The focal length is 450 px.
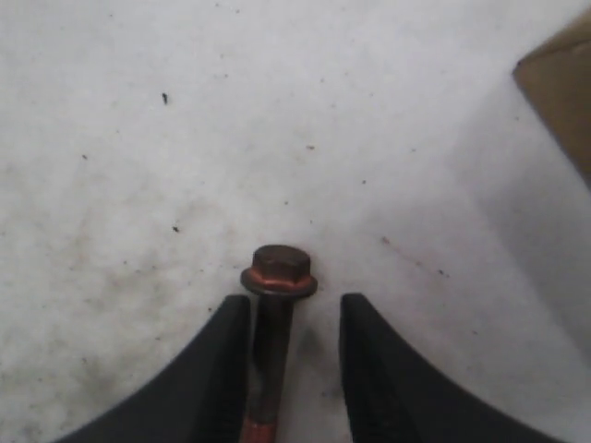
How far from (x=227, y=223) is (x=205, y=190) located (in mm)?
11

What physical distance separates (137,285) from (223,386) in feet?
0.205

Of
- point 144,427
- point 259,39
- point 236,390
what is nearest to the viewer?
point 144,427

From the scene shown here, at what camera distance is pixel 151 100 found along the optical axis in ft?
0.416

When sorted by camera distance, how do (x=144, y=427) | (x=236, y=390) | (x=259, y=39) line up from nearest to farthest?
(x=144, y=427) → (x=236, y=390) → (x=259, y=39)

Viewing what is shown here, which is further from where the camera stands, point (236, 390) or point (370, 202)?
point (370, 202)

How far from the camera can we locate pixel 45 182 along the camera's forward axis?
0.423ft

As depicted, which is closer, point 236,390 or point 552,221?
point 236,390

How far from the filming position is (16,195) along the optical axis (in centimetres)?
12.9

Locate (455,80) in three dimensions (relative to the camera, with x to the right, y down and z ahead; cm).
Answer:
(4.5, -3.4, 12.7)

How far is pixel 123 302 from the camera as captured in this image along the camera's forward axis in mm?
133

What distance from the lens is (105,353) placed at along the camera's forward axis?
13.4 cm

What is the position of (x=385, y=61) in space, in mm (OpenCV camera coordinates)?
(25, -39, 126)

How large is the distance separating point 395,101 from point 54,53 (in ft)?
0.310

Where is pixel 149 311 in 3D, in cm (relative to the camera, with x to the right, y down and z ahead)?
(-4.2, 3.2, 13.3)

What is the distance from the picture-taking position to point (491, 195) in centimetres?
13.1

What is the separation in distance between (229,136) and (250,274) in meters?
0.039

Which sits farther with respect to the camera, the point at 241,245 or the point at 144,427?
the point at 241,245

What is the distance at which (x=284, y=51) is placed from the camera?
0.126 meters

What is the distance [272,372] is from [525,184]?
89mm

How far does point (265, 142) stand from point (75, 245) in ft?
0.202

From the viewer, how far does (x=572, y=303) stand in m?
0.134

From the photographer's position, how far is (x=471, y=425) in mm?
64
